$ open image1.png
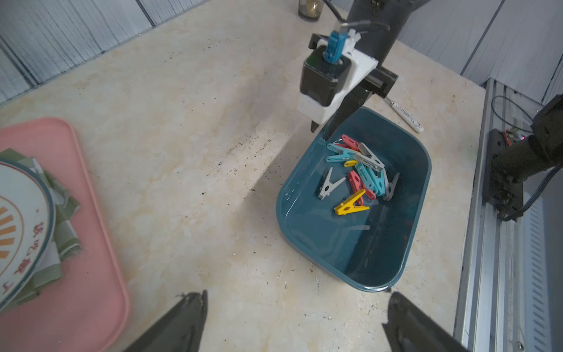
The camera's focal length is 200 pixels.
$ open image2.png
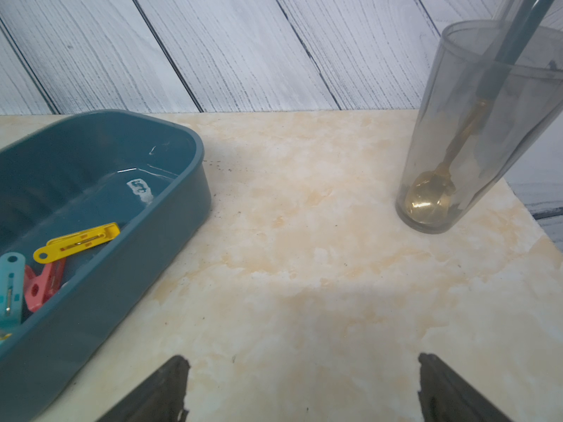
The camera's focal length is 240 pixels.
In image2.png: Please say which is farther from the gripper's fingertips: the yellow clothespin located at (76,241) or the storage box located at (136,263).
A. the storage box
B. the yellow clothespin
B.
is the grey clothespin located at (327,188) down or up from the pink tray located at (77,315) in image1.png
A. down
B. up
B.
